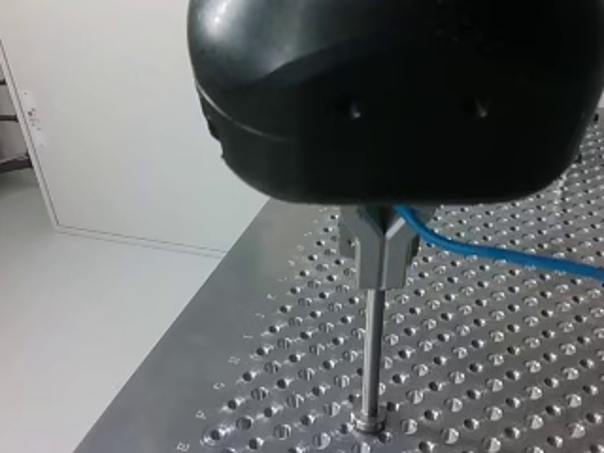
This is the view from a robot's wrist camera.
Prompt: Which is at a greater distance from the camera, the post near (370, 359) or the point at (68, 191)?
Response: Probably the point at (68, 191).

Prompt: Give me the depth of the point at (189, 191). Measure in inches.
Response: I'd say 59.2 inches.

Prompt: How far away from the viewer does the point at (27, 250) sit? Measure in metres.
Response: Maybe 1.657 metres.

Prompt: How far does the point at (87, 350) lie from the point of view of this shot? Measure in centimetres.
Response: Around 131.2 centimetres.

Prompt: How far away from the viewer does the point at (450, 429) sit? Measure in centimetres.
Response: 28.1 centimetres, roughly.

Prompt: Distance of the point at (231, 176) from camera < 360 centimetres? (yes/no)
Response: Yes

